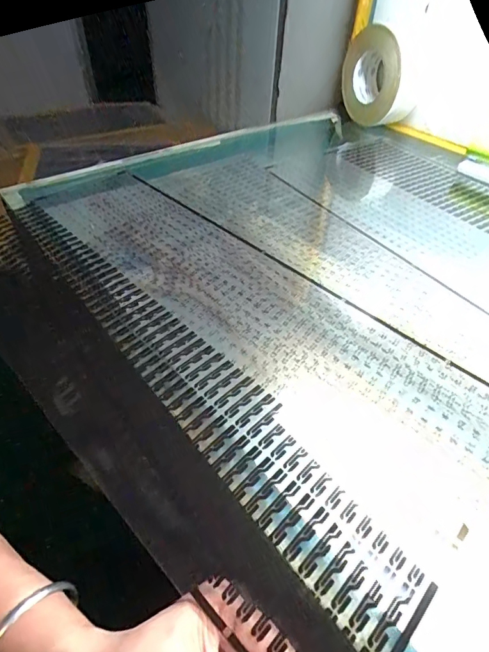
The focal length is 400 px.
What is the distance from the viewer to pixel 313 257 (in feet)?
1.266

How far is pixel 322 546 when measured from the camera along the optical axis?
208mm

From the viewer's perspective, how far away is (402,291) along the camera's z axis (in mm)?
364

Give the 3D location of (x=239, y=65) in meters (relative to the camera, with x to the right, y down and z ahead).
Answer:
(-0.011, -0.585, 0.896)

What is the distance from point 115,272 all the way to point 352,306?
20.7 cm

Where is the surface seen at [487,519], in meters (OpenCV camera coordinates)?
(0.136, 0.108, 0.223)

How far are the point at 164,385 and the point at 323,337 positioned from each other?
12.8cm

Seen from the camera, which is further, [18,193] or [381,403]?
[18,193]

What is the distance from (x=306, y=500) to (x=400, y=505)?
53mm

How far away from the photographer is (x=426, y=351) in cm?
31.1

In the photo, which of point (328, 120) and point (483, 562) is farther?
point (328, 120)

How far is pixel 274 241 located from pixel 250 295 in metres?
0.086

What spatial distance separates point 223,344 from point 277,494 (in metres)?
0.116

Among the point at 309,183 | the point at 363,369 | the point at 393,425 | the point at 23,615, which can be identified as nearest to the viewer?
the point at 23,615

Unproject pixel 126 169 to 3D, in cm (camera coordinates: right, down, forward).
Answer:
(-13.9, -18.5, 47.0)

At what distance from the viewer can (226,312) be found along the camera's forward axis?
0.325m

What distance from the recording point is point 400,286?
369 mm

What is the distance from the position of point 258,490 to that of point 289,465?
2.4 centimetres

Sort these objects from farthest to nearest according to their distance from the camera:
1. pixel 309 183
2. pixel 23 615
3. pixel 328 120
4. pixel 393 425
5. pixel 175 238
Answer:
pixel 309 183
pixel 328 120
pixel 175 238
pixel 393 425
pixel 23 615

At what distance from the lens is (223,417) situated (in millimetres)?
257

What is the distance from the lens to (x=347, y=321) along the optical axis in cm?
32.9

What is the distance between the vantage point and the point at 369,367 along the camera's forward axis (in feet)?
0.972

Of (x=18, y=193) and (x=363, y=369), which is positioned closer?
(x=363, y=369)
